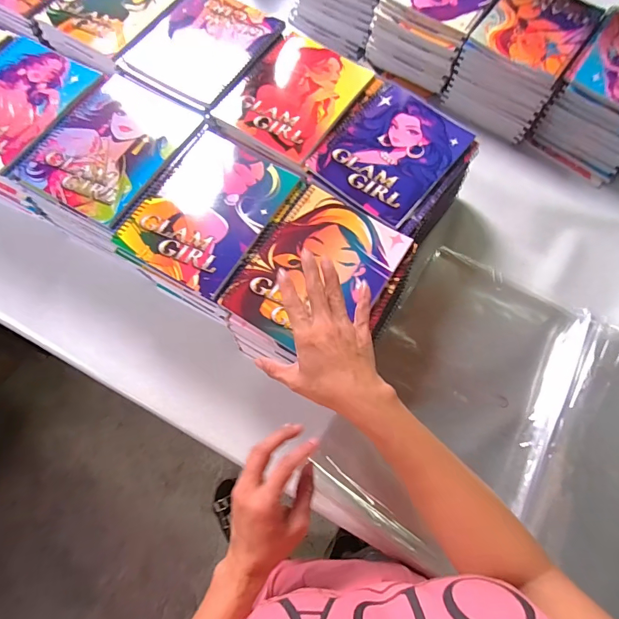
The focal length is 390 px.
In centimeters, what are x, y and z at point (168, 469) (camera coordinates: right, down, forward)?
(-43.4, 49.6, 118.6)

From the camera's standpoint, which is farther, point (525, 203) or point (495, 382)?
point (525, 203)

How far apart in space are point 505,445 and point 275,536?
0.33 meters

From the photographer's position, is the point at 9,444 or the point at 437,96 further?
the point at 9,444

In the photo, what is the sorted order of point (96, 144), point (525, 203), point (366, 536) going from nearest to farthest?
point (366, 536), point (96, 144), point (525, 203)

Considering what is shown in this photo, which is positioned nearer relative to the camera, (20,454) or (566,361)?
(566,361)

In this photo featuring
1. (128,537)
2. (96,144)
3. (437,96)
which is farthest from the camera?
(128,537)

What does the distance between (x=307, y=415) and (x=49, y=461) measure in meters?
1.11

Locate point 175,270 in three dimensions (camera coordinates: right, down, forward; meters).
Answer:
(-0.155, -0.043, 0.457)

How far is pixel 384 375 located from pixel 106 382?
37.6 cm

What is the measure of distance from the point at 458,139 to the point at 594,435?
429 millimetres

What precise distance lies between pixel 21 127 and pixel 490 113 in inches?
27.35

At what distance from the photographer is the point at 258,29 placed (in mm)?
599

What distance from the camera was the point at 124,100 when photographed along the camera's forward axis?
0.55m

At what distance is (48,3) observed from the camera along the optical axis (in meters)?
0.59

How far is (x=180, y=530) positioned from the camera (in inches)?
44.24

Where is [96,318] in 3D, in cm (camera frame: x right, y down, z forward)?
(-29.5, 1.4, 54.7)

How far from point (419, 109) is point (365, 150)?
0.10 m

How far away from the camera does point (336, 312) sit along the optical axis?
0.39m

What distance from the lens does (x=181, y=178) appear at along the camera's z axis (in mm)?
505

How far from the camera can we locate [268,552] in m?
0.34

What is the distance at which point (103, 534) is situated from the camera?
3.643ft

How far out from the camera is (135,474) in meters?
1.18
